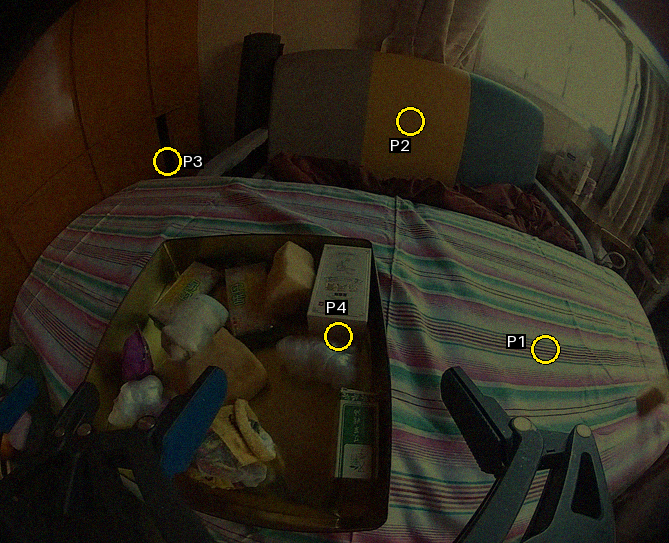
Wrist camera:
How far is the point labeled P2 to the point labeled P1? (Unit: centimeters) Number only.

84.9

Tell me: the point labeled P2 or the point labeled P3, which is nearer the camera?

point labeled P2

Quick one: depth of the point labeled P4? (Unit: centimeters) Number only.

22.3

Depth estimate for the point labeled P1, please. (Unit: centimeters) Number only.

25.5

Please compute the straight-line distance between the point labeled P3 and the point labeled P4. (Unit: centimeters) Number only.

120.1

